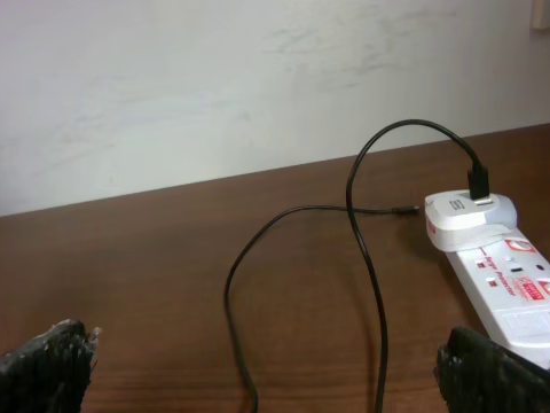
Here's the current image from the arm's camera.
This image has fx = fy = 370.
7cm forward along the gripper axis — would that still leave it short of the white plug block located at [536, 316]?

Yes

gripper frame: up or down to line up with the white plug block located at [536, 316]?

Down

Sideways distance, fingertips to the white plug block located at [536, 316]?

Right 18.2cm

